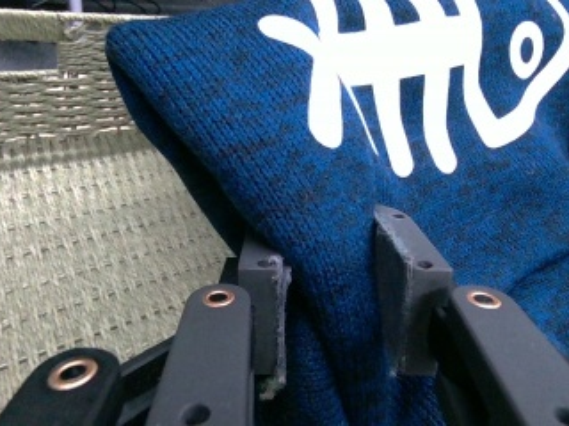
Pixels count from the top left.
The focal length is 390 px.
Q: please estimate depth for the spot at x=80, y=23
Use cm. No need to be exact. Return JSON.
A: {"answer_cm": 29}
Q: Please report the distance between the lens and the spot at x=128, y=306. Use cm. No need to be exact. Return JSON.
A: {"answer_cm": 28}
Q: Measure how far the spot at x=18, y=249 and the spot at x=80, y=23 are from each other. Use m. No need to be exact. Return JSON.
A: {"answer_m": 0.17}
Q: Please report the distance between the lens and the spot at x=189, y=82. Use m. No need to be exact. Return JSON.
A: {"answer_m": 0.08}
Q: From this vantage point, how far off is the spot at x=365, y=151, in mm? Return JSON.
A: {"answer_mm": 94}
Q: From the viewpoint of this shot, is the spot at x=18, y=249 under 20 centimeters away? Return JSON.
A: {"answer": false}
